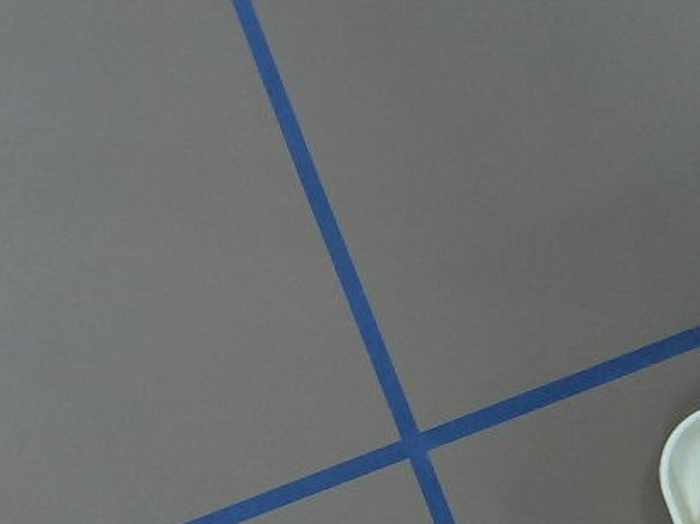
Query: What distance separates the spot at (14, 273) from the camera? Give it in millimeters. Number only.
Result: 438
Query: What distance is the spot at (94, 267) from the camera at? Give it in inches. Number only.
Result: 17.1
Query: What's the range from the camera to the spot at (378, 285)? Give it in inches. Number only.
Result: 16.5
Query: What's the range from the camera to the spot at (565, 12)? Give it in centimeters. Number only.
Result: 43.6
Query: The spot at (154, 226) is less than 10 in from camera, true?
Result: no
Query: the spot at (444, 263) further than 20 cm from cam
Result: yes
